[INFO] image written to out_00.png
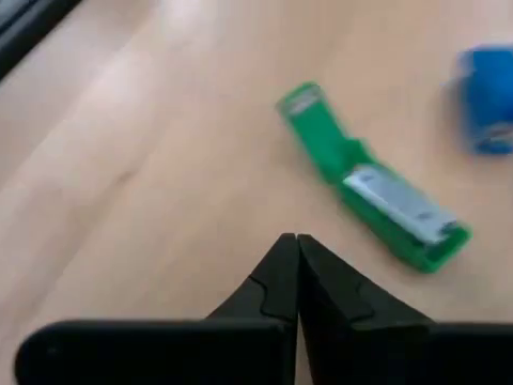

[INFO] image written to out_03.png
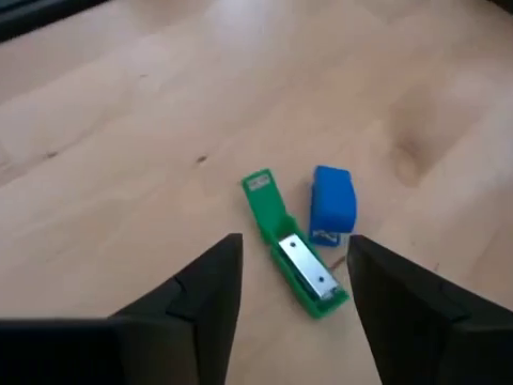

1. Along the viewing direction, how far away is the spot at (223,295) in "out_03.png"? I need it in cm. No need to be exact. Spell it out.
Eight centimetres
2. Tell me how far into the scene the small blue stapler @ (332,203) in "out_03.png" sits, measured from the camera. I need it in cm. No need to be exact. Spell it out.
Sixteen centimetres
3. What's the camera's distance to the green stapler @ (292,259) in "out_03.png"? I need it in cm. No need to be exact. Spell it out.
Fifteen centimetres
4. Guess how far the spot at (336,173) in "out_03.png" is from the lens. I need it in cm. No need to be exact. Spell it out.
Seventeen centimetres
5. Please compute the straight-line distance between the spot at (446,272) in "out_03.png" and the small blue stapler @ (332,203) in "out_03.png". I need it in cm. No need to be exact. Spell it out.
Seven centimetres
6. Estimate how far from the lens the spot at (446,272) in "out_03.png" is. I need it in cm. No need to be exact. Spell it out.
Seventeen centimetres
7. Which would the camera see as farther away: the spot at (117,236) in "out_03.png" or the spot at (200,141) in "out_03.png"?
The spot at (200,141) in "out_03.png"
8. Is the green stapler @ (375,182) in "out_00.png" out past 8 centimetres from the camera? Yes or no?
Yes
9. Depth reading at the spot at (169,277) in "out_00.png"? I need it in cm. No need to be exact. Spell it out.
Eleven centimetres
